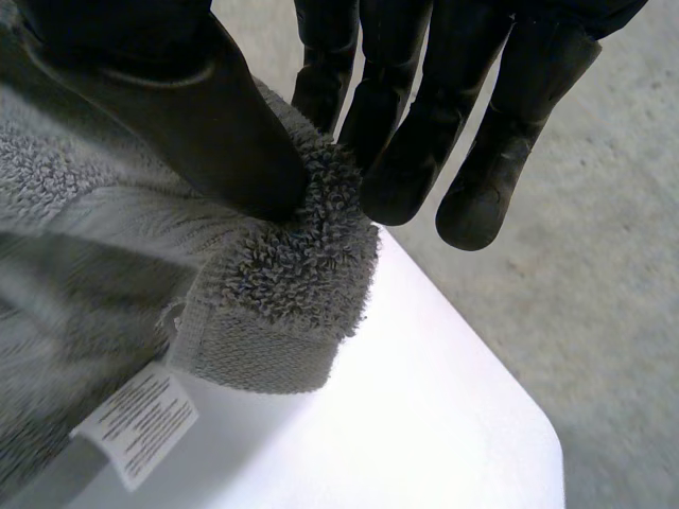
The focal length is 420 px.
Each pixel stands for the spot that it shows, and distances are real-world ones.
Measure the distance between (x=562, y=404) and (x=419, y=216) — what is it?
13.61 inches

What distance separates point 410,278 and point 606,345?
0.278m

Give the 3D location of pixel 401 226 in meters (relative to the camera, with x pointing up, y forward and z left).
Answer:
(0.038, 0.653, -0.102)

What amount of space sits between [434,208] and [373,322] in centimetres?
22.6

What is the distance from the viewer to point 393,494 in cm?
32.2

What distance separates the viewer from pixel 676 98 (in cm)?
46.9

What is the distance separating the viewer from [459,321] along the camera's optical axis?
2.029 ft

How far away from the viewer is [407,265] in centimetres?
62.9

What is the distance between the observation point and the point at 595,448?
1.970 ft

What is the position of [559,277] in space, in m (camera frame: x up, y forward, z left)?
(-0.036, 0.568, -0.306)

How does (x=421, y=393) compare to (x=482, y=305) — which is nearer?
(x=421, y=393)

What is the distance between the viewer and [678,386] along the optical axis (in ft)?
1.754

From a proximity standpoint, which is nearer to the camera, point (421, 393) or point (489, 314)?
point (421, 393)

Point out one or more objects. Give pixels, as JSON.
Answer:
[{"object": "white label", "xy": [134, 420]}]

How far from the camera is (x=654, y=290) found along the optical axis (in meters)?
0.521

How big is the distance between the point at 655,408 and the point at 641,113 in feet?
1.260

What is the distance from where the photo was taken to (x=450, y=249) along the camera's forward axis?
62.7 cm
